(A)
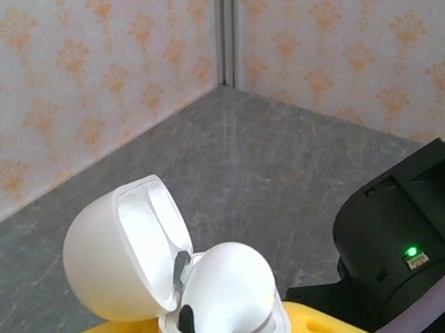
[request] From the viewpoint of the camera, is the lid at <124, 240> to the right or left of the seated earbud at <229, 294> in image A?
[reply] left
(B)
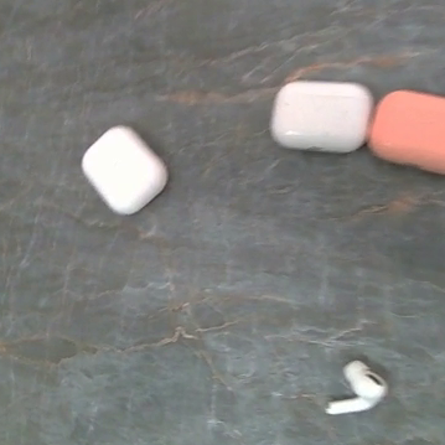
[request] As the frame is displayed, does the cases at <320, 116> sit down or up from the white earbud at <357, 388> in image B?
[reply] up
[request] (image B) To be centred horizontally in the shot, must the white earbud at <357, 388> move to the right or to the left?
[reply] left
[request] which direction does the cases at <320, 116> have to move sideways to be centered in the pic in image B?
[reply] left
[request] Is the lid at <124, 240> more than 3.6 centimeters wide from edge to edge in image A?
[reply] No.
